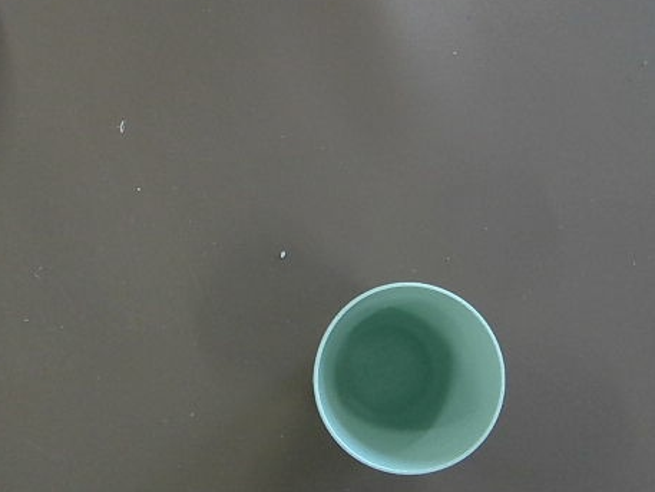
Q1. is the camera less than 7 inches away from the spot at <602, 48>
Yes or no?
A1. no

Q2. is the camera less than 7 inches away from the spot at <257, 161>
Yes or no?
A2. no

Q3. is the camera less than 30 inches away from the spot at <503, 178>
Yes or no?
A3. yes

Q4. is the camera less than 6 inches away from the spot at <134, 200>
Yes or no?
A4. no

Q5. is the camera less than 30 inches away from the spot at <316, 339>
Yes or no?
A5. yes

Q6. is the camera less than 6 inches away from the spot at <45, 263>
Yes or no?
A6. no

